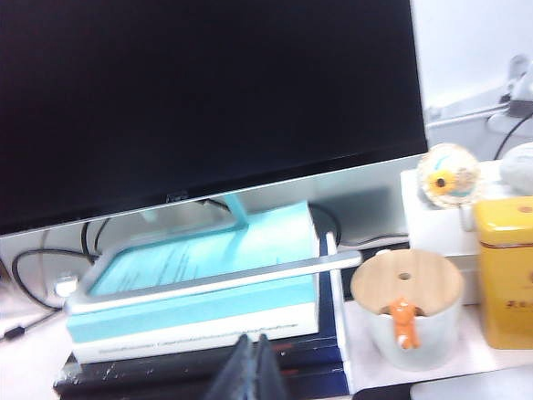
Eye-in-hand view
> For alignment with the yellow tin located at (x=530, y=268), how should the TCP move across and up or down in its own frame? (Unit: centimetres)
20.7 centimetres to the right and 17.2 centimetres down
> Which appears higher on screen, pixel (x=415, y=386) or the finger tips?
The finger tips
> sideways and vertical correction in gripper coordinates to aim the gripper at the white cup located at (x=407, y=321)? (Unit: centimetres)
9.7 centimetres to the right and 19.7 centimetres down
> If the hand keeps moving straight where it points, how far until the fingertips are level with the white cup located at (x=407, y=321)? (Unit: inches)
Around 6.8 inches
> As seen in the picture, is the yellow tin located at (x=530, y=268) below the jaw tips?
No
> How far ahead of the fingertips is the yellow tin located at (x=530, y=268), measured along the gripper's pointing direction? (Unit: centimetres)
Around 20.9 centimetres
